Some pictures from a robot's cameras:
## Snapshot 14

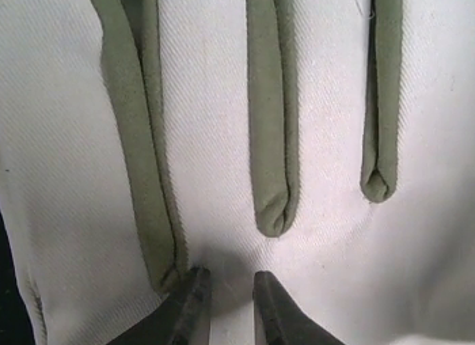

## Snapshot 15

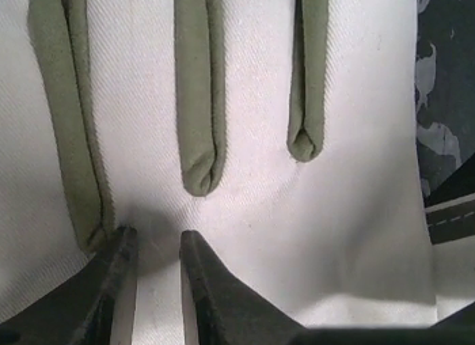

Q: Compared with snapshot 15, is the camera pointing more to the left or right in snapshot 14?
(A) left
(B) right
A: (A)
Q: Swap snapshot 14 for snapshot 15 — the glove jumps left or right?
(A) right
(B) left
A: (B)
